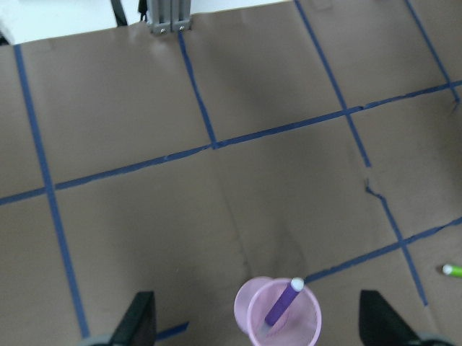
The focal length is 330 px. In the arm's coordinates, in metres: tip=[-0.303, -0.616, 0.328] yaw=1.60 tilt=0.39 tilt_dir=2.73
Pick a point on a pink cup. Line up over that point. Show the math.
Pink cup: at (297, 328)
Spot straight below the gripper: (202, 270)
Gap right in the image ≈ 0.121 m
Gap up in the image ≈ -0.073 m
Image right, in the arm's axes = (cos(yaw), sin(yaw)) = (cos(1.60), sin(1.60)) = (-0.029, 1.000)
Image up, in the arm's axes = (-sin(yaw), cos(yaw)) = (-1.000, -0.029)
Move = gap right * image right + gap up * image up = 0.121 * (-0.029, 1.000) + (-0.073) * (-1.000, -0.029) = (0.069, 0.123) m
Goal = tip + move = (-0.303, -0.616) + (0.069, 0.123) = (-0.234, -0.493) m
Distance to move = sqrt(0.069^2 + 0.123^2) = 0.141 m
Lined up to begin with (within 0.02 m)? 0.141 >= 0.02, so no
